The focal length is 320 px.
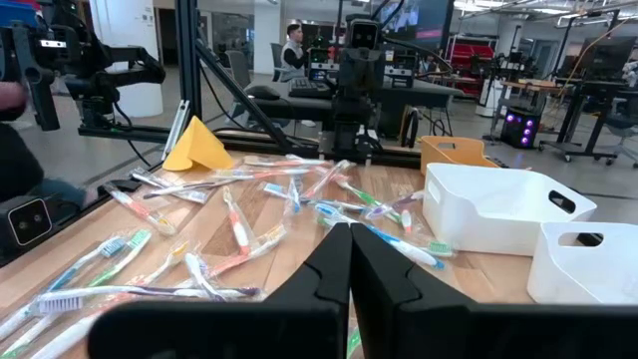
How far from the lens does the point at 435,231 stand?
0.46 m

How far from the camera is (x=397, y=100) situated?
1162 mm

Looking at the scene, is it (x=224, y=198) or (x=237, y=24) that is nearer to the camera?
(x=224, y=198)

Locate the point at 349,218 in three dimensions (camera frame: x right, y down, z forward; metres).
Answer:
(0.042, 0.052, 0.455)

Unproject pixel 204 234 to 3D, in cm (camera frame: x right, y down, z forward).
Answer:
(-15.0, 7.0, 42.2)

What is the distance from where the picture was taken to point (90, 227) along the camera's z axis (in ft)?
1.36

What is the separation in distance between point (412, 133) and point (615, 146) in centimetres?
457.9

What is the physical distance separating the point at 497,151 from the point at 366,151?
426.7 cm

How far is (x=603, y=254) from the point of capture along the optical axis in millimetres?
386

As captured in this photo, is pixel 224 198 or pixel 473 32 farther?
pixel 473 32

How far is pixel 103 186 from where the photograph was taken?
510 mm

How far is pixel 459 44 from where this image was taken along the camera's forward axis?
488.5 centimetres

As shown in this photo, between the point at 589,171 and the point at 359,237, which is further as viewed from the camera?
the point at 589,171

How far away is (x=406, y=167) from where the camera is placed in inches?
29.52

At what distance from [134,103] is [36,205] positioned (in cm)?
421.6

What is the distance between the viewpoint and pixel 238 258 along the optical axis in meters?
0.38

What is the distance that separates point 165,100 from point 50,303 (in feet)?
14.73

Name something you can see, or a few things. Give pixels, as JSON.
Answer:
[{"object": "person", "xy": [291, 45]}]
